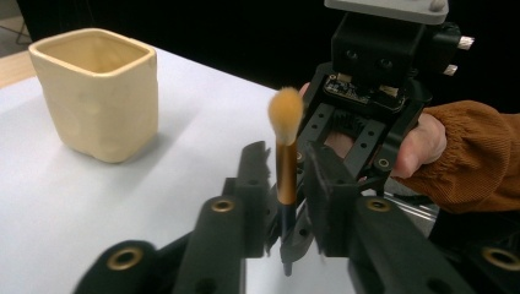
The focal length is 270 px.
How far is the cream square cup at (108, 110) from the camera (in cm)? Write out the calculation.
Real size ≈ 14.0 cm
Opposite edges: (85, 28), (123, 161)
Apparent size = √((123 − 85)² + (161 − 28)²) = 138 px
Depth = focal length × real size ÷ apparent size = 270 × 14.0 ÷ 138 = 27.4 cm
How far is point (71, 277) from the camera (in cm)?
20.1
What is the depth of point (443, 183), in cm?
23.7
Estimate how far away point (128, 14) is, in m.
1.119
